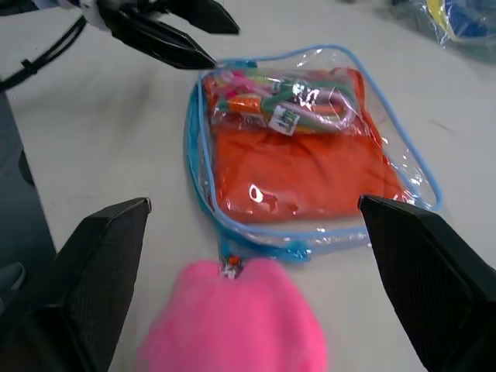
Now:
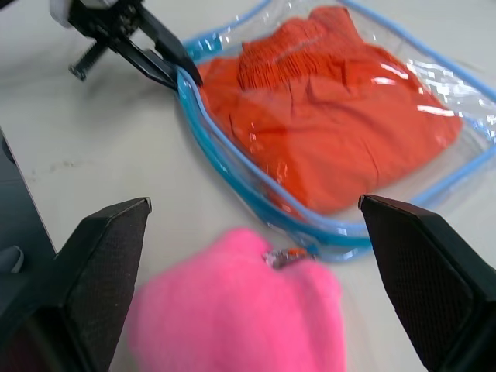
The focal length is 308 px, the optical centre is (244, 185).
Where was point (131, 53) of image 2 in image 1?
moved
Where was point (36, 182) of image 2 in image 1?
[54, 212]
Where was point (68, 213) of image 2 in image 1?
hidden
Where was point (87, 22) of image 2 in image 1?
moved
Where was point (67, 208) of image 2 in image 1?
hidden
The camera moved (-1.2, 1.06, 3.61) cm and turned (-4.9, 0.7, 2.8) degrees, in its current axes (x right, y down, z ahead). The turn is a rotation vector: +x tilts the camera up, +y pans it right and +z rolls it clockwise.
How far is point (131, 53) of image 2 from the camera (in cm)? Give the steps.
In image 1: it moved, so can't triangulate
Depth by eye: about 24.8 cm
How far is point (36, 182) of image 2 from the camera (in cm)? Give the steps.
In image 1: (54, 212)
Lens distortion: small
Without the rotation = (54, 212) rotated by (4.9, -0.7, -2.8) degrees = (51, 195)
Parallax in x = 51 - 36 = 15 px
Pixels from centre = 51 - 244 = -193 px
Depth = (focal length * move right - pixels from centre * move ahead) / parallax = (308 * (-1.2) - (-193) * 3.61) / 15 = (-369.6 - (-696.73)) / 15 = 327.13 / 15 = 21.8 cm
